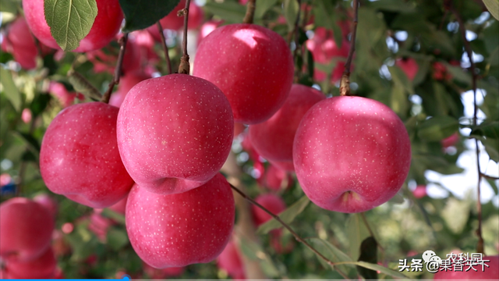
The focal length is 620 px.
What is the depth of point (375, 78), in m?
0.807
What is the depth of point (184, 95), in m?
0.406
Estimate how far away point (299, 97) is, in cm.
54.1
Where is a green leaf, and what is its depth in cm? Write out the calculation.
Position in the image: (285, 215)
Edge pixels: (258, 232), (309, 200)
Span in pixels = sqrt((309 - 258)**2 + (232 - 200)**2) = 60 px
Physical span ~ 6.0 cm
Depth = focal length * physical span / span in pixels = 620 * 6.0 / 60 = 62.0 cm
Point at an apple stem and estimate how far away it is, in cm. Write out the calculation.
Position in the image: (117, 69)
Edge pixels: (106, 102), (127, 33)
Span in pixels = sqrt((127 - 106)**2 + (102 - 33)**2) = 72 px
Physical span ~ 5.6 cm
Depth = focal length * physical span / span in pixels = 620 * 5.6 / 72 = 48.2 cm
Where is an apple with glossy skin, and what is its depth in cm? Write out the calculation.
Position in the image: (174, 132)
Edge pixels: (141, 186), (205, 80)
Span in pixels = sqrt((205 - 141)**2 + (186 - 80)**2) = 124 px
Physical span ~ 8.2 cm
Depth = focal length * physical span / span in pixels = 620 * 8.2 / 124 = 41.0 cm
